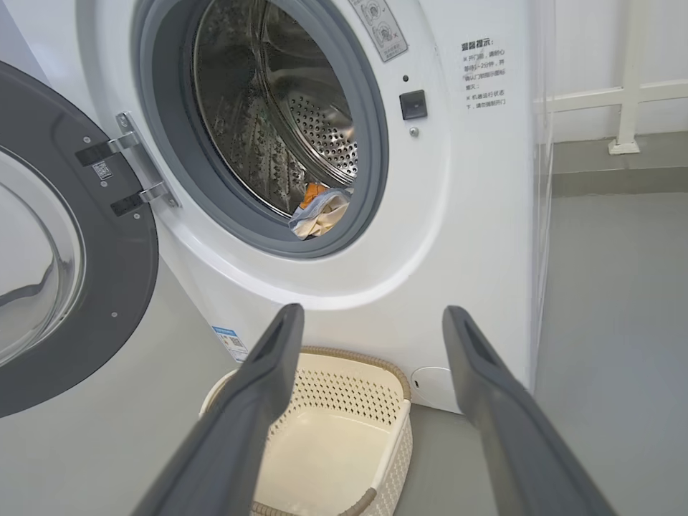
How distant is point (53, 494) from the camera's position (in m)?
0.616

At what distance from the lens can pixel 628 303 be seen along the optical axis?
22.15 inches

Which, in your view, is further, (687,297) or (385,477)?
(687,297)

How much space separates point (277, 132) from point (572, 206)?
27.56 inches

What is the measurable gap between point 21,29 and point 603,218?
1.040 meters

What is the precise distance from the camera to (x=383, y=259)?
401 millimetres

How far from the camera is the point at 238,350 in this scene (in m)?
0.698

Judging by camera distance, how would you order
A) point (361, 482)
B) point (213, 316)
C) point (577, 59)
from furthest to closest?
point (577, 59) → point (213, 316) → point (361, 482)

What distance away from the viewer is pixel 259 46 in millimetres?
577

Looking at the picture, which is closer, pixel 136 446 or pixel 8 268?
pixel 8 268

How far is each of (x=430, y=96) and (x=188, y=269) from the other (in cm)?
47.3

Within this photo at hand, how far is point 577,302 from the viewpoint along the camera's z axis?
597 mm

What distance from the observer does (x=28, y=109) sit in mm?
390

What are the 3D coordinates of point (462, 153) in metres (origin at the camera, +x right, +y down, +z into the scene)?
(0.096, -0.085, 0.277)

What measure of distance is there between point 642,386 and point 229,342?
0.675 m

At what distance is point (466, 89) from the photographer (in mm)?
248

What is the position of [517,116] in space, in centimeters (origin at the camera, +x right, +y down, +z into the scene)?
(12.5, -10.2, 24.4)

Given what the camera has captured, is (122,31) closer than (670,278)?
Yes

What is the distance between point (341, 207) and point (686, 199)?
802 millimetres

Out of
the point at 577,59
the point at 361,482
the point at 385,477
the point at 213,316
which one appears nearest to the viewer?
the point at 385,477

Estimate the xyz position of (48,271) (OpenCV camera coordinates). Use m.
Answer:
(-0.355, 0.016, 0.430)

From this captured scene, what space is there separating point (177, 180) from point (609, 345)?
2.239ft

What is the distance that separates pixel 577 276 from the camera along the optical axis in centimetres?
64.1
